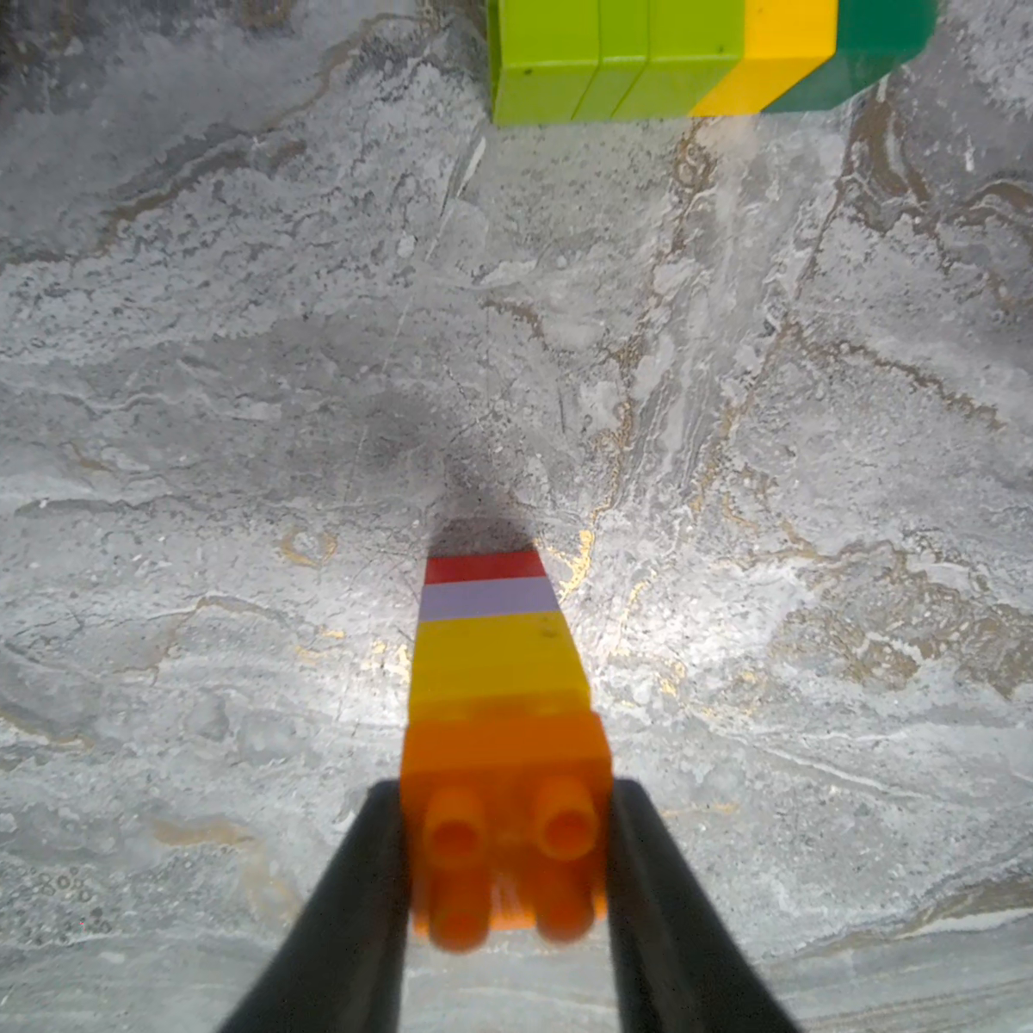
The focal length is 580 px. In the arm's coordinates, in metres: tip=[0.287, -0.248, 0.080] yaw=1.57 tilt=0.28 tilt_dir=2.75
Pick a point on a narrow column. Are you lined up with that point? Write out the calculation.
Narrow column: pixel (502, 663)
Where the gripper would land: (512, 817)
Error right in the image ~ 0.000 m
Error up in the image ~ 0.019 m
Image right, in the arm's axes = (cos(yaw), sin(yaw)) = (cos(1.57), sin(1.57)) = (0.001, 1.000)
Image up, in the arm's axes = (-sin(yaw), cos(yaw)) = (-1.000, 0.001)
Move = error right * image right + error up * image up = 0.000 * (0.001, 1.000) + 0.019 * (-1.000, 0.001) = (-0.019, 0.000) m
Target = tip + move = (0.287, -0.248) + (-0.019, 0.000) = (0.268, -0.248) m
Length of the move = sqrt((-0.019)**2 + 0.000**2) = 0.019 m
Lined up (within 0.02 m)? 0.019 < 0.02, so yes
